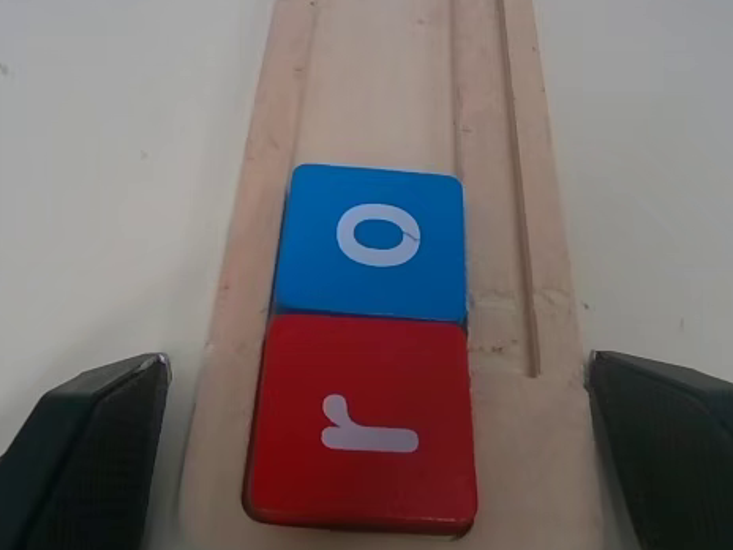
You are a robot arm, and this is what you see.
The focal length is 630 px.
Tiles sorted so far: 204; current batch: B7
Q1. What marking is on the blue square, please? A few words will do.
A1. A white, rounded letter "o"

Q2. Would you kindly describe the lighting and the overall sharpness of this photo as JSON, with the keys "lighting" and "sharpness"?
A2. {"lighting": "soft and slightly dim", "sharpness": "slightly soft"}

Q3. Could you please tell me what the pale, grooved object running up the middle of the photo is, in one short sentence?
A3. It looks like a wooden tray or rack with grooves along its length.

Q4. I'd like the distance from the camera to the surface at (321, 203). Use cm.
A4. It's roughly 10.8 centimetres from the lens.

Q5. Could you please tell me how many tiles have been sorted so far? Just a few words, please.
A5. 204 tiles

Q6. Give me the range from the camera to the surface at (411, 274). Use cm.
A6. Somewhere near 10.1 centimetres.

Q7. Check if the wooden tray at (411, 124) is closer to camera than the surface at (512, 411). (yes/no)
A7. No

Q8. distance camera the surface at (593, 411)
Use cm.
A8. The surface at (593, 411) sits about 10.1 centimetres away.

